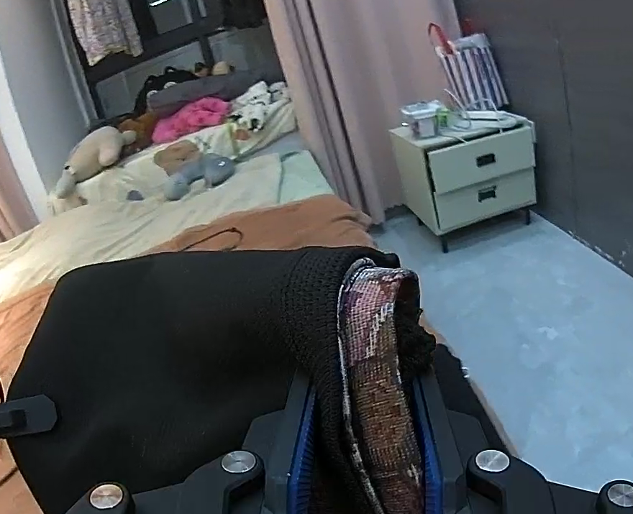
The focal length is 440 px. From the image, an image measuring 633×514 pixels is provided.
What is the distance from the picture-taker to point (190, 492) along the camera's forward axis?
0.07 metres

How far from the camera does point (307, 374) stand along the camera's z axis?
10.2 centimetres

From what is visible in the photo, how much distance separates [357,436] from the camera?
0.288 ft

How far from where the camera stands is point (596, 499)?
0.202 ft

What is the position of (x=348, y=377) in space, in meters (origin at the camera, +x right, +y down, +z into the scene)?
(0.006, 0.025, 0.092)

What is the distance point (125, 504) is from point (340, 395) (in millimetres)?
48

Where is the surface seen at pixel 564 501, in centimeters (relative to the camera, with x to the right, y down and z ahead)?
(4.2, 4.3, 6.3)

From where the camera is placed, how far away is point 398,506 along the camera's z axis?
0.271 ft

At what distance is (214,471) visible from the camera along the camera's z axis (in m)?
0.07

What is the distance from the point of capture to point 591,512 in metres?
0.06

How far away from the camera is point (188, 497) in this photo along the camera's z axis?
6.9cm

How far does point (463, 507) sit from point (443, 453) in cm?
1.1

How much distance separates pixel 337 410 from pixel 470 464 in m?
0.03

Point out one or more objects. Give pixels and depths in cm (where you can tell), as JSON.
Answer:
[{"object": "patterned waistband", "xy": [375, 353], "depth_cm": 9.3}, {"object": "cream nightstand", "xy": [468, 174]}]
